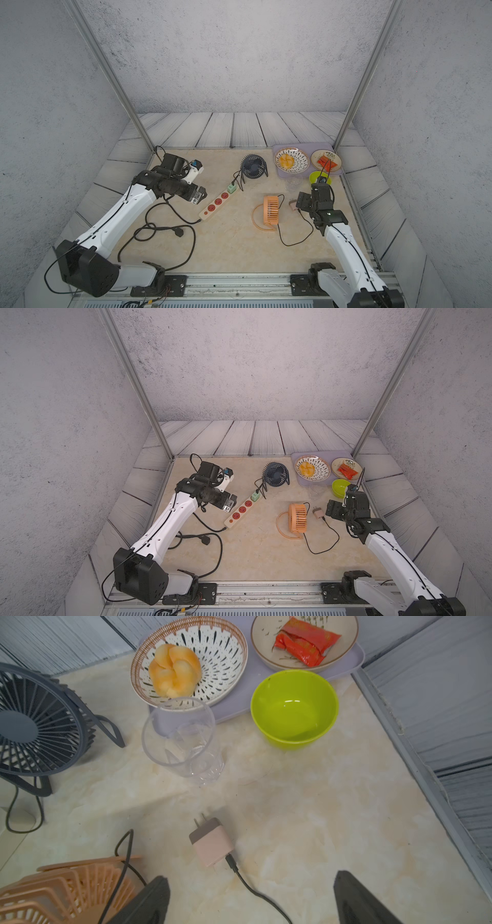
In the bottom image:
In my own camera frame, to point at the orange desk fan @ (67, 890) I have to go down.
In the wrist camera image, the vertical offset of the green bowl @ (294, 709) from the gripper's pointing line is 0.060 m up.
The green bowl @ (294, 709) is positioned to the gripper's right.
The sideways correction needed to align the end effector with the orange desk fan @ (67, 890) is 0.135 m left.
